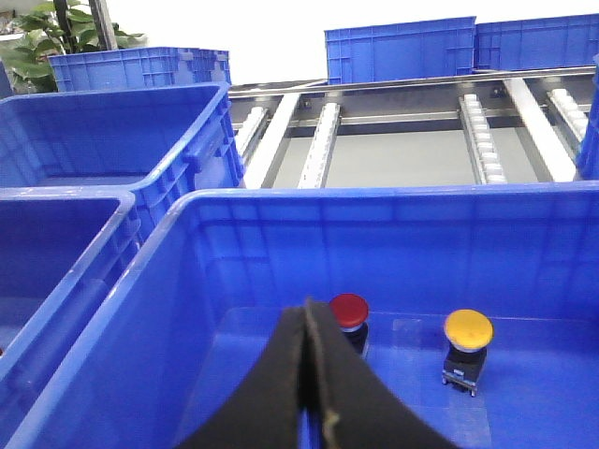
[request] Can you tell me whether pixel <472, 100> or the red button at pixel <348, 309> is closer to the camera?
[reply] the red button at pixel <348, 309>
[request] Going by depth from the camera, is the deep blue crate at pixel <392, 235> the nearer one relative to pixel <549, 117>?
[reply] yes
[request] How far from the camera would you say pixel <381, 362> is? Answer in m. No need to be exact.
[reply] 0.47 m
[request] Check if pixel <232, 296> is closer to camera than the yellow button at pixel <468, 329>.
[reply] no
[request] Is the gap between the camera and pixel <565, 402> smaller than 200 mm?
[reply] no
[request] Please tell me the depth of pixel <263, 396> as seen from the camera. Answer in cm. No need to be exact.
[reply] 7 cm
